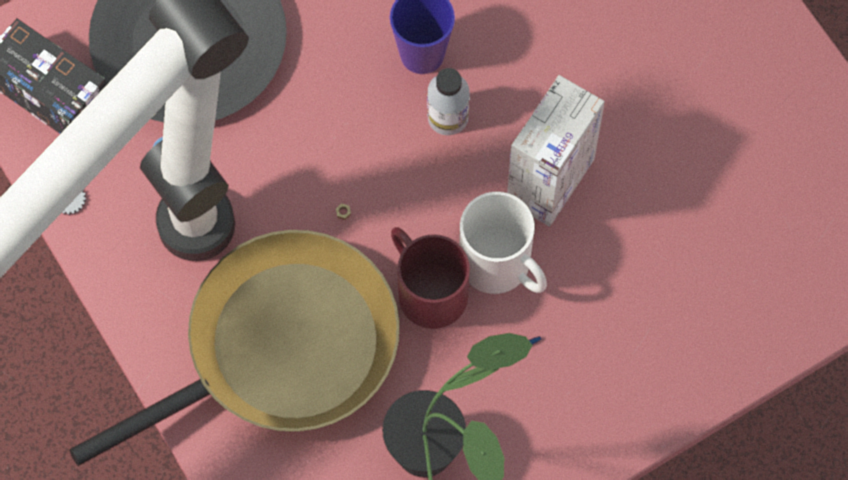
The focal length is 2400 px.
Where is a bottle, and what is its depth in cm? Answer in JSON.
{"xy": [448, 102], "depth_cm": 277.7}
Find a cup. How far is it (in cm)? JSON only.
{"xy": [422, 32], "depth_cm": 289.1}
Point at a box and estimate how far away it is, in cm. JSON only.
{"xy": [555, 149], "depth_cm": 265.9}
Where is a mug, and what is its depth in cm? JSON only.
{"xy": [499, 244], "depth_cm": 280.4}
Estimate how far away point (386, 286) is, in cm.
274.3
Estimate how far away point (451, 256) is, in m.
2.753
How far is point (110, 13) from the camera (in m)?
2.893
